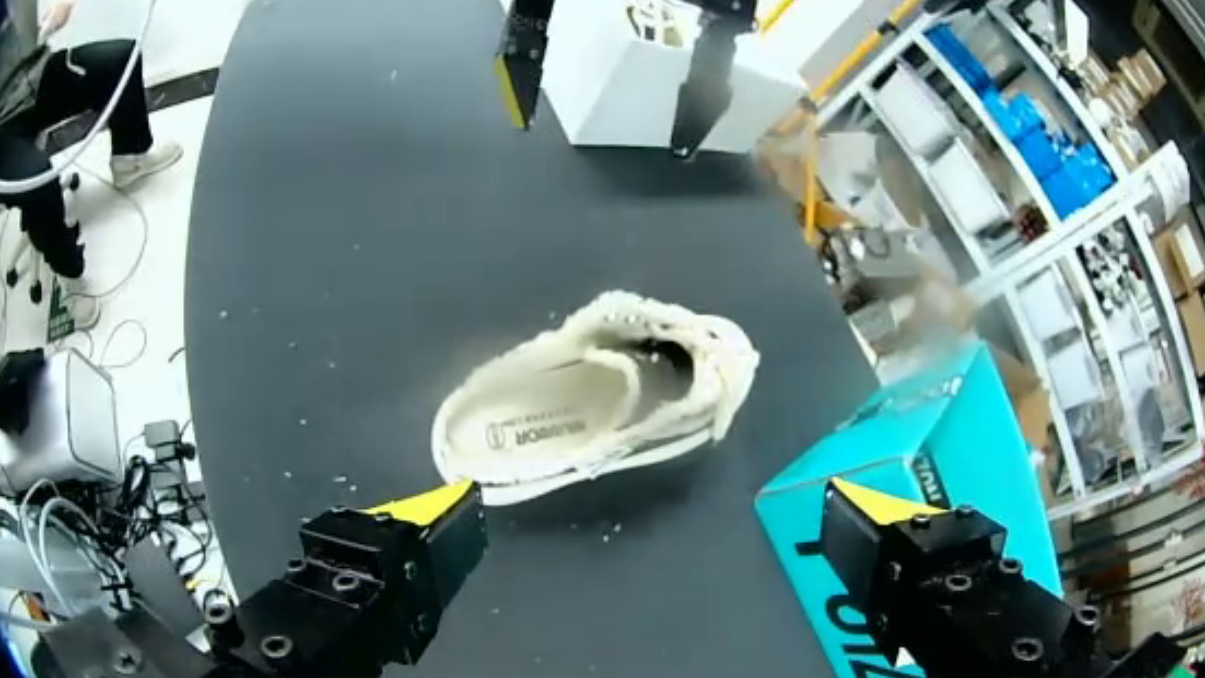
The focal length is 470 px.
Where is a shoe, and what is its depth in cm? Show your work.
Location: (639, 381)
Edges: (570, 317), (614, 470)
Apparent span = √((614 − 570)² + (470 − 317)²) = 159 px
Real span ≈ 9.7 cm
Depth = focal length × real span / apparent span = 470 × 9.7 / 159 = 28.7 cm
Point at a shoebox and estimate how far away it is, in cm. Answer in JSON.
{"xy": [965, 436], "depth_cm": 46.1}
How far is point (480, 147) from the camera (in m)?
0.395
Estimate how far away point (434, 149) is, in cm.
36.7
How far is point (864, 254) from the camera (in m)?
1.638
